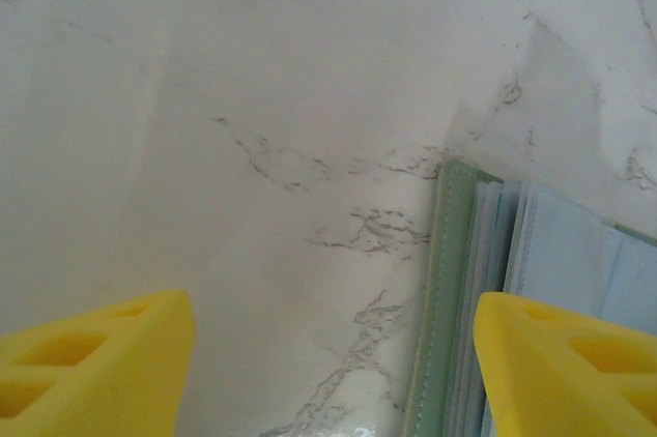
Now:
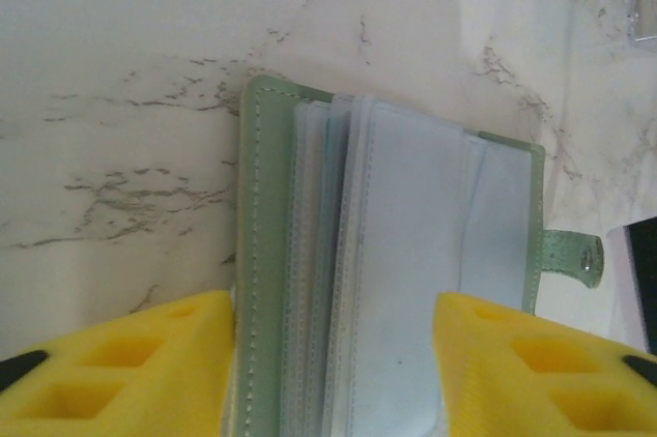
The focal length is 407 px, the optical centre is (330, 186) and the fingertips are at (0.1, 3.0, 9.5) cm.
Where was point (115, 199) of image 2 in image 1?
[373, 227]
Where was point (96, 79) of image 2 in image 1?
[375, 152]
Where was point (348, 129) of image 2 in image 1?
[517, 202]
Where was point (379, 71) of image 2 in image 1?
[542, 167]
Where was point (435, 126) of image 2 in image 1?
[580, 213]
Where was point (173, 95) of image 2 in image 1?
[411, 167]
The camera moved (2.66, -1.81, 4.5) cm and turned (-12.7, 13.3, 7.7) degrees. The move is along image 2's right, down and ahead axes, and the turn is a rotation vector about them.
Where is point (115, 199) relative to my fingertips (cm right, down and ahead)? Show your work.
Same point in image 1: (373, 227)
Lens distortion: small
With the camera's turn undone = (373, 227) rotated by (12.7, -13.3, -7.7) degrees = (277, 137)
Shift in x = 277 - 115 = 162 px
Pixels from centre = 277 - 330 = -53 px
Depth = (focal length · move right - pixels from centre · move ahead) / shift = (407 · 2.66 - (-53) · 4.5) / 162 = (1082.62 - (-238.5)) / 162 = 1321.12 / 162 = 8.2 cm
Right of the camera = (x - centre x) · depth / focal length = (115 - 330) · 8.2 / 407 = -4.3 cm
Down from the camera = (y - centre y) · depth / focal length = (199 - 186) · 8.2 / 407 = 0.3 cm
Offset = (right, down, depth) - fingertips = (-4.3, 0.3, 8.2) - (0.1, 3.0, 9.5) = (-4.4, -2.7, -1.3) cm
Would the fingertips close on that exact spot? no
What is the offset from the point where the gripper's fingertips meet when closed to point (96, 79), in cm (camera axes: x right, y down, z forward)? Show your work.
Same point in image 1: (375, 152)
Lens distortion: small
With the camera's turn undone = (375, 152) rotated by (12.7, -13.3, -7.7) degrees = (268, 58)
Shift in x = 268 - 96 = 172 px
Pixels from centre = 268 - 330 = -62 px
Depth = (focal length · move right - pixels from centre · move ahead) / shift = (407 · 2.66 - (-62) · 4.5) / 172 = (1082.62 - (-279)) / 172 = 1361.62 / 172 = 7.9 cm
Right of the camera = (x - centre x) · depth / focal length = (96 - 330) · 7.9 / 407 = -4.5 cm
Down from the camera = (y - centre y) · depth / focal length = (79 - 186) · 7.9 / 407 = -2.1 cm
Offset = (right, down, depth) - fingertips = (-4.5, -2.1, 7.9) - (0.1, 3.0, 9.5) = (-4.6, -5.1, -1.6) cm
Would the fingertips close on that exact spot? no
